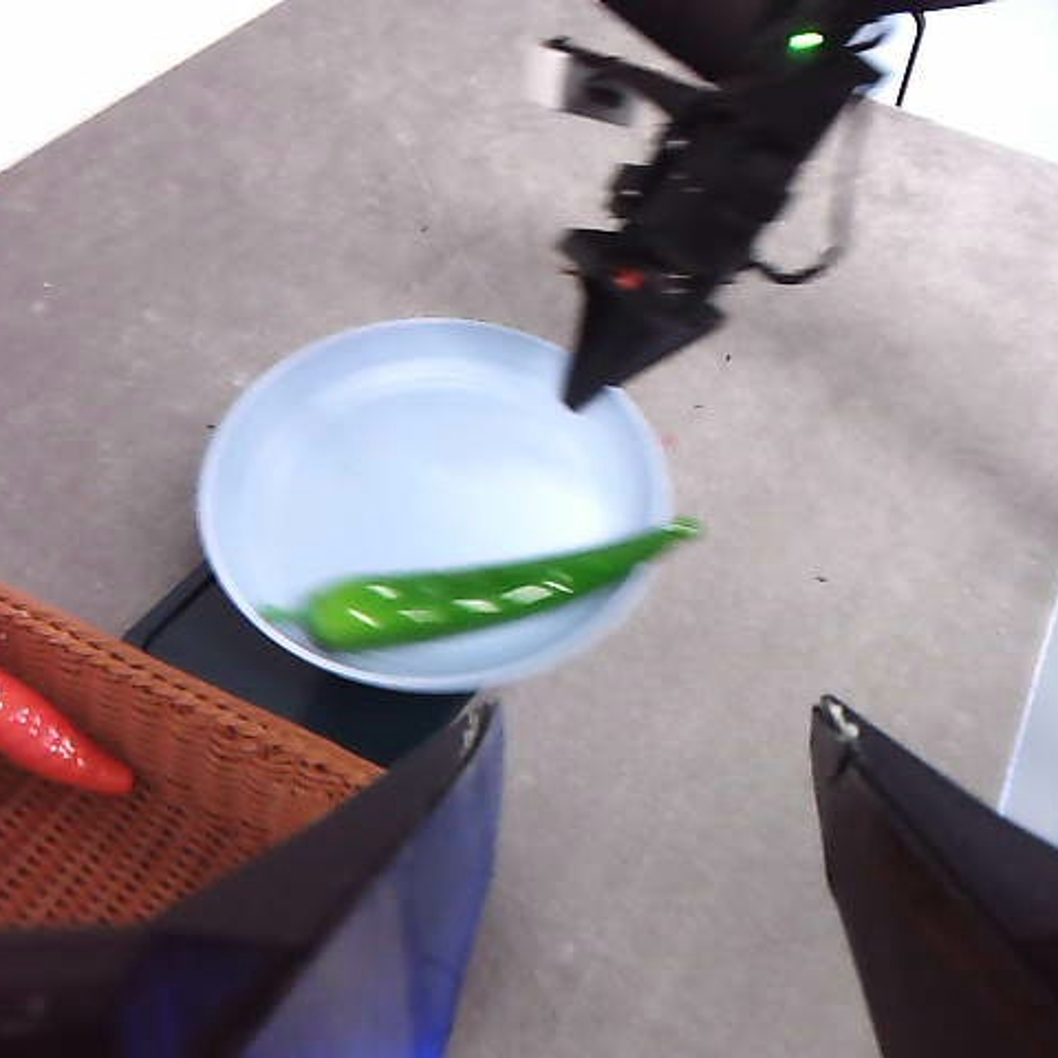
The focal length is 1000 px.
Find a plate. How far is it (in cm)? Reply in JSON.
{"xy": [402, 446], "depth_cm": 48.0}
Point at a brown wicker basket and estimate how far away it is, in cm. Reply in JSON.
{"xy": [34, 849], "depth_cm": 43.1}
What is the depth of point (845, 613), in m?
0.564
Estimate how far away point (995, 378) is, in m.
0.695
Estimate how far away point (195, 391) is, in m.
0.617
